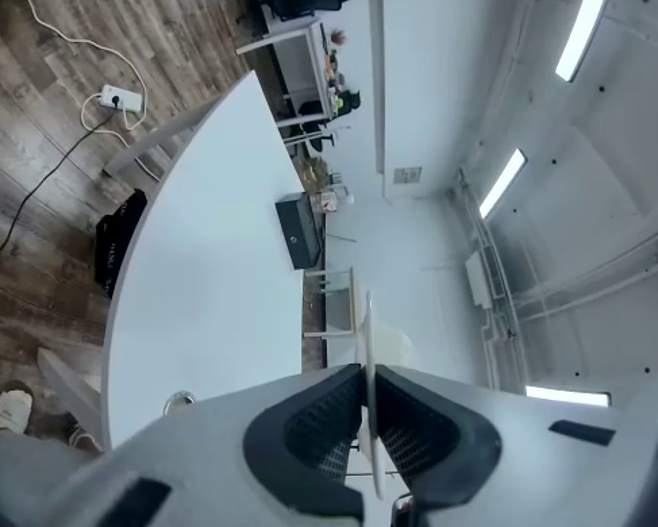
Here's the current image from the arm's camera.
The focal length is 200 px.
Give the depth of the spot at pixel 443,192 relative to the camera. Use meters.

3.834 meters

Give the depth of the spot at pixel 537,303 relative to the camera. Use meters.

1.895 meters

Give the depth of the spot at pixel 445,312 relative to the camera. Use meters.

3.028 meters

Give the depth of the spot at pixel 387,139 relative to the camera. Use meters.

2.893 meters

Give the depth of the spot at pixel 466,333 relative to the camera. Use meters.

2.808 meters

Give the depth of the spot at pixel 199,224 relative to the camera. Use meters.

0.304 meters

